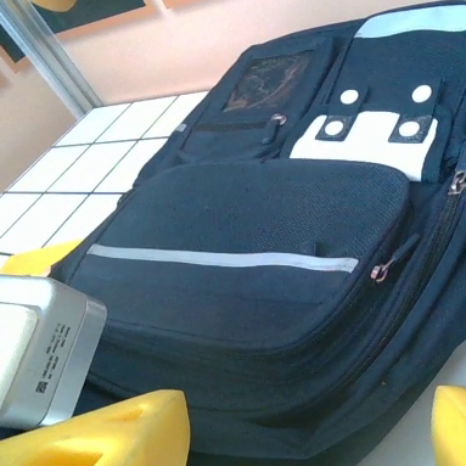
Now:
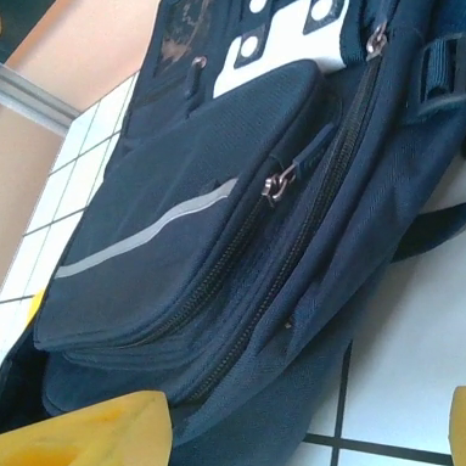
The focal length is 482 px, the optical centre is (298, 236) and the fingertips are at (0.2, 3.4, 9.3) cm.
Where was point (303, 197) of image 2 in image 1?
[397, 286]
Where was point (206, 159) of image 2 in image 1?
[302, 218]
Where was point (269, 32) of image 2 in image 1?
[354, 123]
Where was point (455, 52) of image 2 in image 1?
out of view
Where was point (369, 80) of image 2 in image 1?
[450, 211]
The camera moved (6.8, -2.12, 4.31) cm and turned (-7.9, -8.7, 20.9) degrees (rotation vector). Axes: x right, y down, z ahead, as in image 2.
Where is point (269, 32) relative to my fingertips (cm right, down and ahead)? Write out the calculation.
Match in image 1: (354, 123)
Lens distortion: small
Corrected for the turn = (354, 123) rotated by (7.9, 8.7, -20.9) degrees = (373, 20)
Disparity in x = 373 - 269 = 104 px
Pixels from centre = 373 - 298 = 75 px
Depth = (focal length * move right - pixels from centre * move ahead) / disparity = (482 * 6.8 - 75 * 4.31) / 104 = (3277.6 - 323.25) / 104 = 2954.35 / 104 = 28.4 cm
Right of the camera = (x - centre x) * depth / focal length = (269 - 298) * 28.4 / 482 = -1.7 cm
Down from the camera = (y - centre y) * depth / focal length = (32 - 236) * 28.4 / 482 = -12.0 cm
Offset = (right, down, depth) - fingertips = (-1.7, -12.0, 28.4) - (0.2, 3.4, 9.3) = (-1.9, -15.4, 19.1) cm
Would closing now pinch that exact spot? no
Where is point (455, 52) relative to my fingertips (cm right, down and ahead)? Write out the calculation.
Match in image 1: out of view, so can't triangulate
Depth by eye ≈ 17.7 cm
Right of the camera = (x - centre x) * depth / focal length = (455 - 298) * 17.7 / 482 = 5.8 cm
Down from the camera = (y - centre y) * depth / focal length = (52 - 236) * 17.7 / 482 = -6.8 cm
Offset = (right, down, depth) - fingertips = (5.8, -6.8, 17.7) - (0.2, 3.4, 9.3) = (5.6, -10.2, 8.4) cm
Would closing now pinch that exact spot? no
